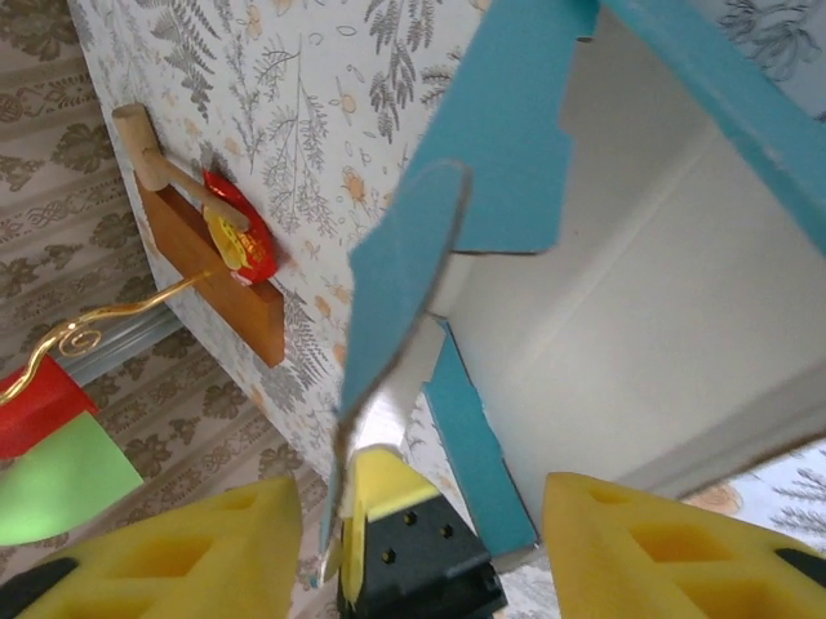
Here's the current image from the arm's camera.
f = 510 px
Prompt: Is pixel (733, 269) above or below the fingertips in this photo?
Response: Above.

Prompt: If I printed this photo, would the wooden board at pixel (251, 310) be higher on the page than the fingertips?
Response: Yes.

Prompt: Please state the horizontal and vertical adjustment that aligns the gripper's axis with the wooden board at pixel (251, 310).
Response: Left by 15.5 centimetres; down by 13.0 centimetres.

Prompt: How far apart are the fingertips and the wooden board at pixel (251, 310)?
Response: 41.5 centimetres.

